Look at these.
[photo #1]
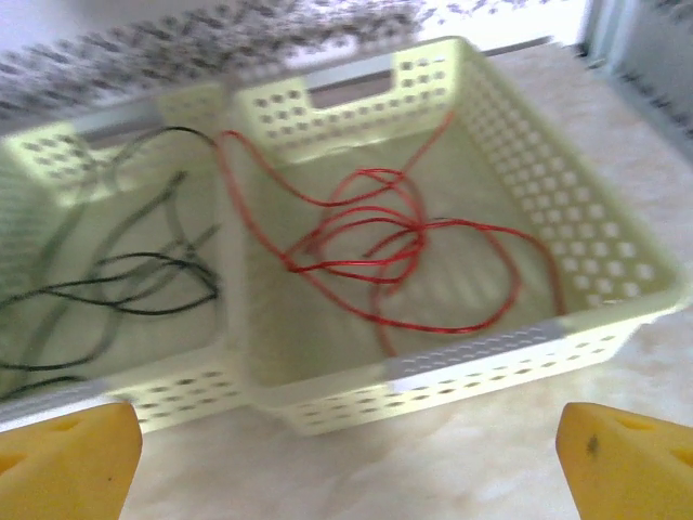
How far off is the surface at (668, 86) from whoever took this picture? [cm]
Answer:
43.9 cm.
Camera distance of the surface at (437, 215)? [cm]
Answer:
34.4 cm.
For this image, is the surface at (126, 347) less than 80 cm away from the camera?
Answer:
Yes.
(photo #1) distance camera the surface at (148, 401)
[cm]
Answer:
23.3 cm.
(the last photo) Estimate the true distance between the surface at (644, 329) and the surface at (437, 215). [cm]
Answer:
16.0 cm.
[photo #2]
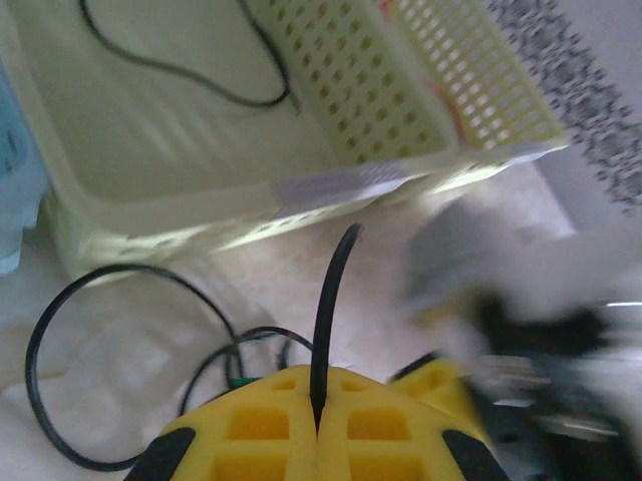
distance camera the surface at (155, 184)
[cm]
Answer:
20.8 cm.
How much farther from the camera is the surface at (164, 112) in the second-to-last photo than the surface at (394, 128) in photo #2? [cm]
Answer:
12.5 cm.
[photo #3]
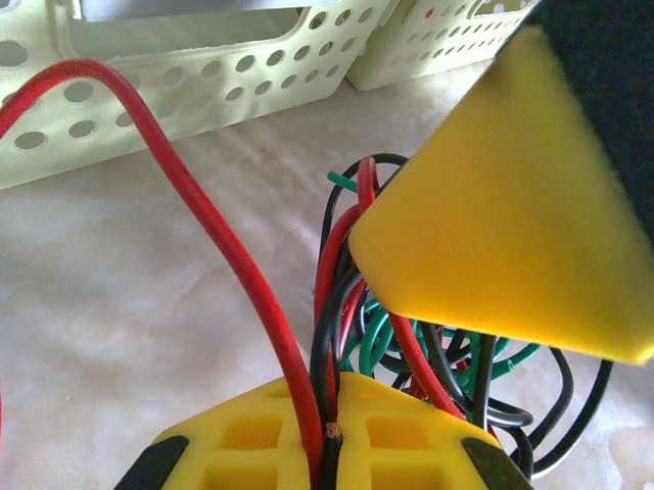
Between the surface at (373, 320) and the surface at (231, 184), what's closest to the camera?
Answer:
The surface at (373, 320).
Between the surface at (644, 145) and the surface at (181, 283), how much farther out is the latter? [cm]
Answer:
10.8 cm.
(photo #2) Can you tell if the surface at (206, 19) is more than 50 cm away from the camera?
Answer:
No.
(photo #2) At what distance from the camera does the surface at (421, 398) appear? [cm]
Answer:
16.0 cm.
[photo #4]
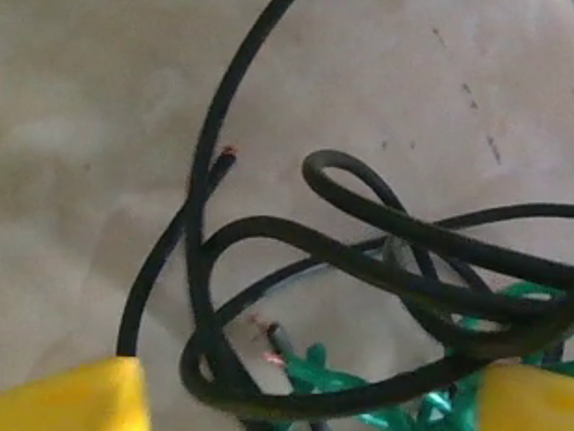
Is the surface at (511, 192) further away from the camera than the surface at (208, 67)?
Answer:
Yes.
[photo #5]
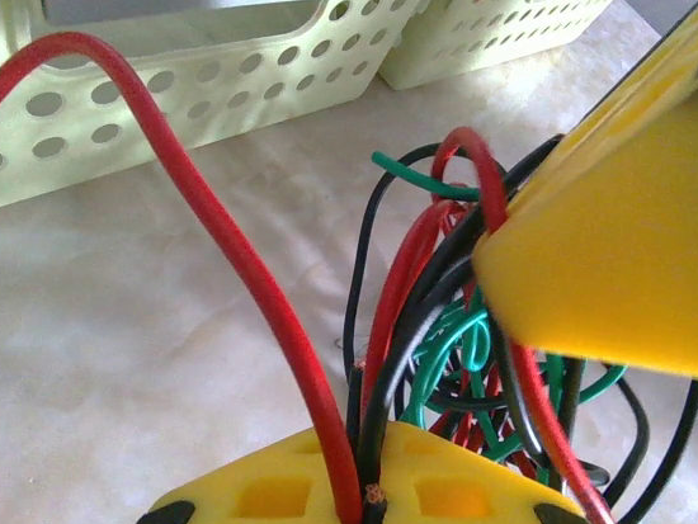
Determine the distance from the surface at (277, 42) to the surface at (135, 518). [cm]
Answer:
13.3 cm.
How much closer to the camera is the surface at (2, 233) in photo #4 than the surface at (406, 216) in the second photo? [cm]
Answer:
19.4 cm.
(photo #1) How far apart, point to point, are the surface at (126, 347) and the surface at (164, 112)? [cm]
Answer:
21.2 cm.
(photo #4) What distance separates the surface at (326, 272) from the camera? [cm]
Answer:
15.4 cm.
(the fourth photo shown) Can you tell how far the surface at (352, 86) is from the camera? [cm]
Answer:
16.7 cm.
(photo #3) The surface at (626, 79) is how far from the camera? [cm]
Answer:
3.3 cm.
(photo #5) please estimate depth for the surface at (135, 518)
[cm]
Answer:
11.8 cm.
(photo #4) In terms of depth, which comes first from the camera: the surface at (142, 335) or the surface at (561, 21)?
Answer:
The surface at (142, 335).
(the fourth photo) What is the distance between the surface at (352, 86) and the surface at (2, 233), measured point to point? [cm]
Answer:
8.2 cm.
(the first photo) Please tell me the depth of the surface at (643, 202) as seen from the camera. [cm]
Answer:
32.4 cm.
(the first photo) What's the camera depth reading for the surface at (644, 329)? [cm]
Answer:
26.1 cm.
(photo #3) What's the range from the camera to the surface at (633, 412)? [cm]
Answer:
19.7 cm.
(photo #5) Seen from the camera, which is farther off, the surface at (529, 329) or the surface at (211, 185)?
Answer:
The surface at (211, 185).
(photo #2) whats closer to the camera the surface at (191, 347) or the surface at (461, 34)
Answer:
The surface at (191, 347).
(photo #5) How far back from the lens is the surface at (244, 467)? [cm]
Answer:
7.4 cm.
